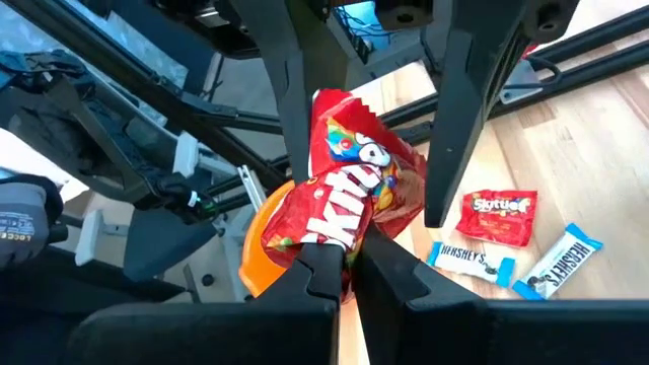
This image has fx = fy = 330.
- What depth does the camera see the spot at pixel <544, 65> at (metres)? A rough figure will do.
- ~0.44 m
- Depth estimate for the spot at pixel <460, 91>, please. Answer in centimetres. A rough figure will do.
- ~8 cm
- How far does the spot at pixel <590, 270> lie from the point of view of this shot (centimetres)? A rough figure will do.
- ~33 cm
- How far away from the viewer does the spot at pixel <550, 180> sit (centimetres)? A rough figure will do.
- ~39 cm
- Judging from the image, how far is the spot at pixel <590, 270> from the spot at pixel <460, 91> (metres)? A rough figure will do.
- ~0.36 m
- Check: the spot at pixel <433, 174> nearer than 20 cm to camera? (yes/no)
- Yes
